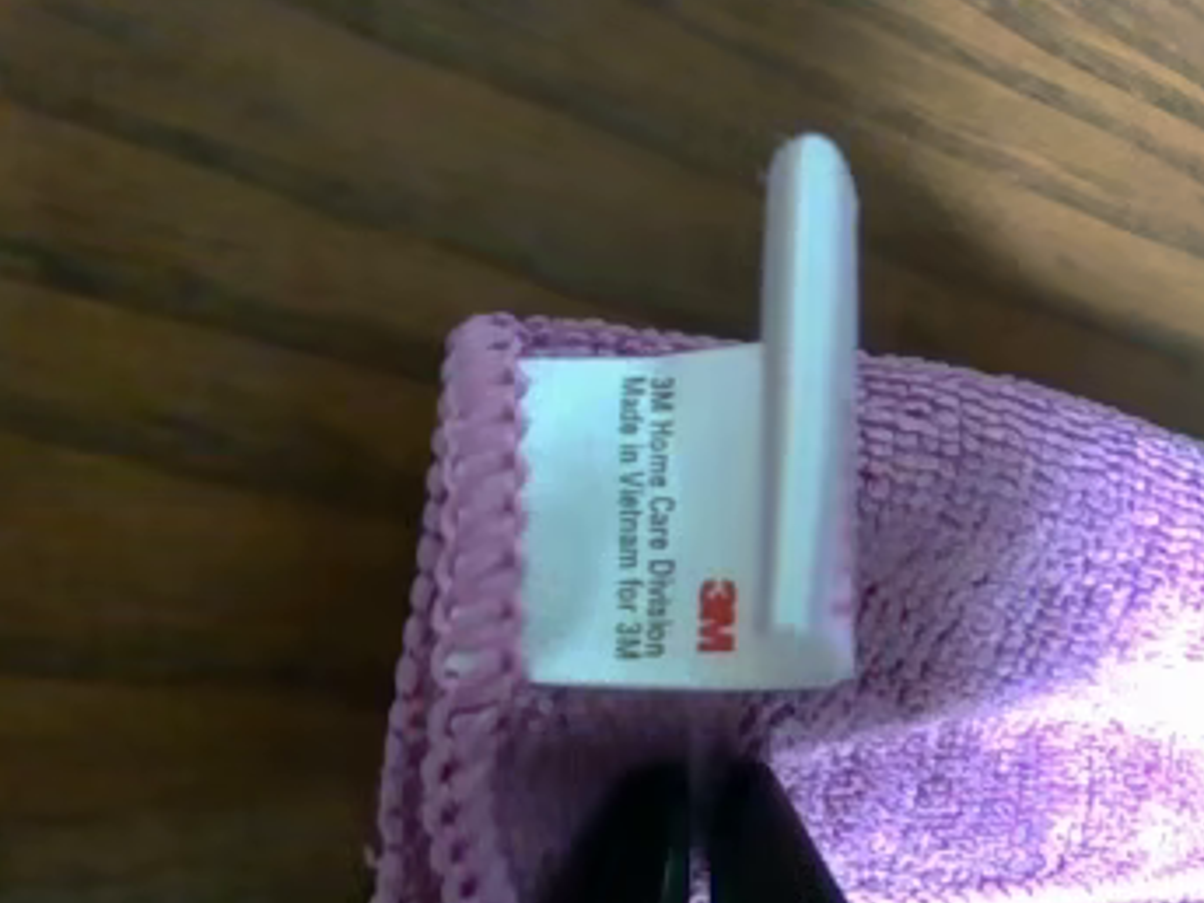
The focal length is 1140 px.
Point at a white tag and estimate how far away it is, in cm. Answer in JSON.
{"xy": [687, 449], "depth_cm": 8.4}
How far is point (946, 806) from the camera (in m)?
0.109
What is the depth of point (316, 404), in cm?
8.1
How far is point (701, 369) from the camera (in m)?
0.085
